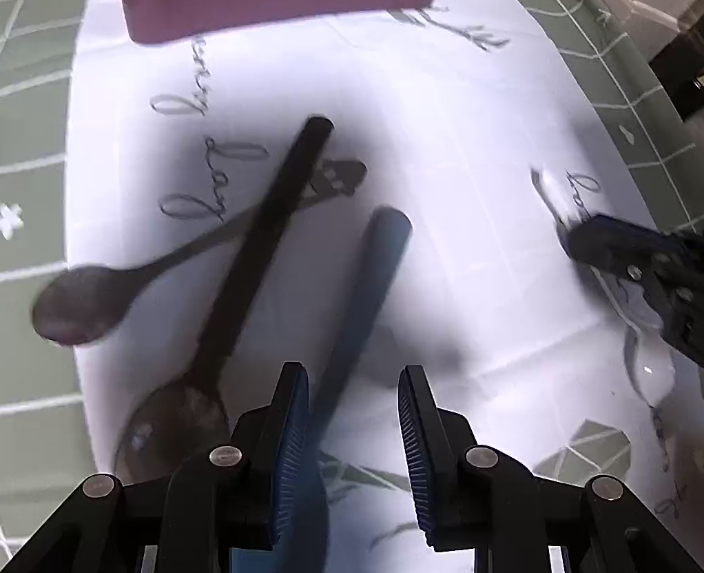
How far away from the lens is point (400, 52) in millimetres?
197

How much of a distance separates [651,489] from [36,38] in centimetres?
39.3

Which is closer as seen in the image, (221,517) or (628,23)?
(221,517)

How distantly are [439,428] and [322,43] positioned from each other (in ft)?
0.603

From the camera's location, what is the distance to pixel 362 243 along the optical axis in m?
0.158

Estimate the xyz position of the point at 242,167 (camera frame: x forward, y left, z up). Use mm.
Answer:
(157, 43, 46)

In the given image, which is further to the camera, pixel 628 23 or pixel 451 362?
pixel 628 23

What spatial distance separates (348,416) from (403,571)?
61mm

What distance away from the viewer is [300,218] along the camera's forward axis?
0.156 meters

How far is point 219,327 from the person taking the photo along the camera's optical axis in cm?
13.6

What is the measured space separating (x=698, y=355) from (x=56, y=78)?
281 millimetres

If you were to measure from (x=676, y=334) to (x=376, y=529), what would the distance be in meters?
0.120

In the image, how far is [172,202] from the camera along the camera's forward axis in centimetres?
14.6

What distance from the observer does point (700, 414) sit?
0.177 m

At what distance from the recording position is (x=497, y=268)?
170 millimetres

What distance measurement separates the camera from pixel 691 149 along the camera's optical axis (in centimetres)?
21.6

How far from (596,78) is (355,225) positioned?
0.231m

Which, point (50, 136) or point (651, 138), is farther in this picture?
point (651, 138)

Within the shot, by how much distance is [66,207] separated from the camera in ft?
0.438

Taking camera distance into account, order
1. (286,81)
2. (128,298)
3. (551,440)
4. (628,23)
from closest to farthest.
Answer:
(128,298) < (551,440) < (286,81) < (628,23)

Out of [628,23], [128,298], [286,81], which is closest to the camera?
[128,298]

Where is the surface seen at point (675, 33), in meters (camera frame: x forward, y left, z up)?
(0.242, -0.290, 0.219)

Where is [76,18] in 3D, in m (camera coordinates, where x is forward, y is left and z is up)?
(0.159, 0.150, 0.143)
